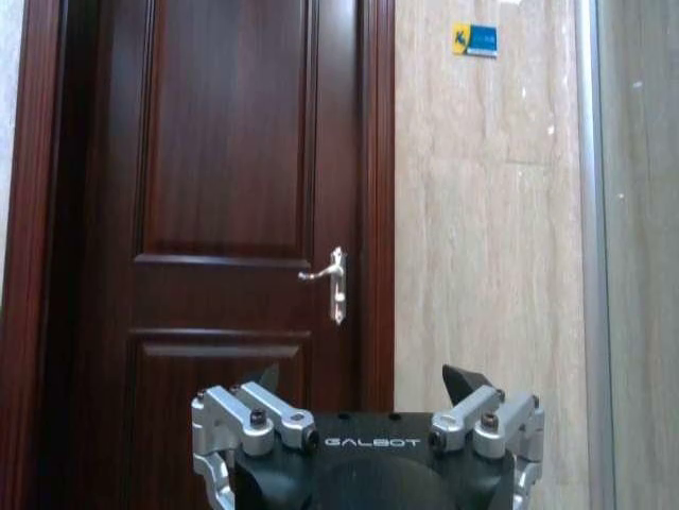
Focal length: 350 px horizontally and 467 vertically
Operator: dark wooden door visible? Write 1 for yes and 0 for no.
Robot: 1
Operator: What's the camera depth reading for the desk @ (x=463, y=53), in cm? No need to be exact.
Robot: I don't see a desk.
